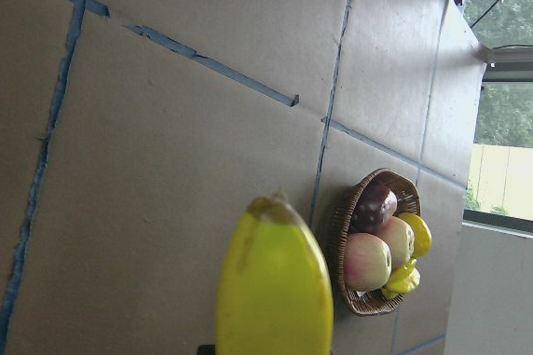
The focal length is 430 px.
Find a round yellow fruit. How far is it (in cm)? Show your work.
Location: (424, 242)
Opposite edges: (408, 212), (425, 254)
Size in the image = sqrt((425 - 408)^2 + (254 - 212)^2) = 45 px
Real size ≈ 7.5 cm
Distance = focal length * real size / size in the image = 430 * 7.5 / 45 = 71.7 cm
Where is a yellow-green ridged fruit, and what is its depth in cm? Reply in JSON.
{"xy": [275, 310], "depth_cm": 20.3}
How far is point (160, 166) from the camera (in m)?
0.408
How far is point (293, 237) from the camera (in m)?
0.229
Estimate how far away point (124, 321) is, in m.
0.391
